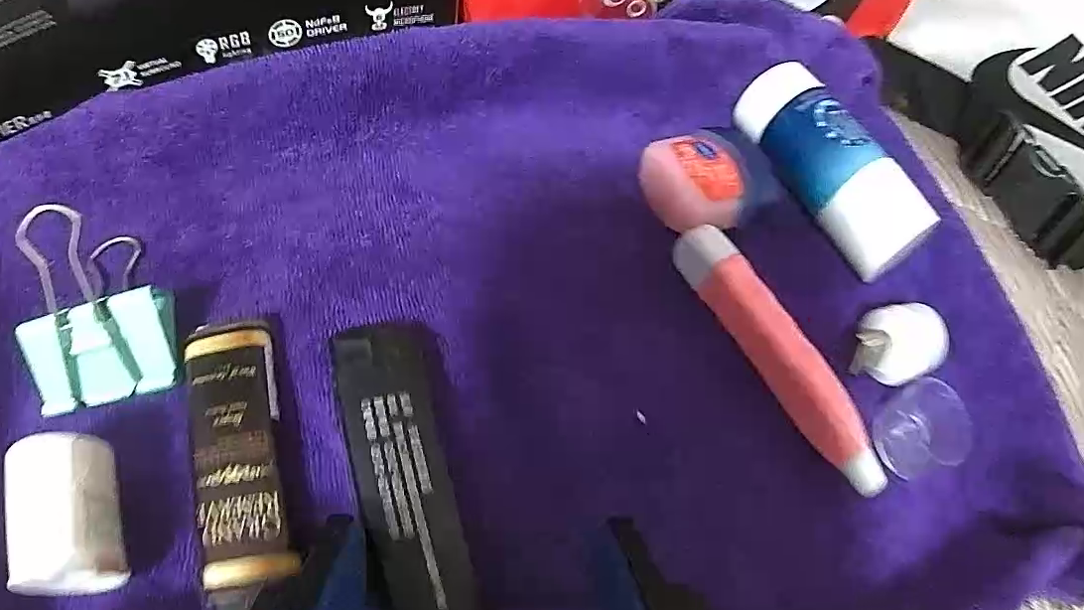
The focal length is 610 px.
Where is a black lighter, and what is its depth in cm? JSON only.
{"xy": [409, 482], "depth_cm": 12.8}
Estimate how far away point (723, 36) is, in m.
0.175
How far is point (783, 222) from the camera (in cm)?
18.3
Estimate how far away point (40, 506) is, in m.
0.103
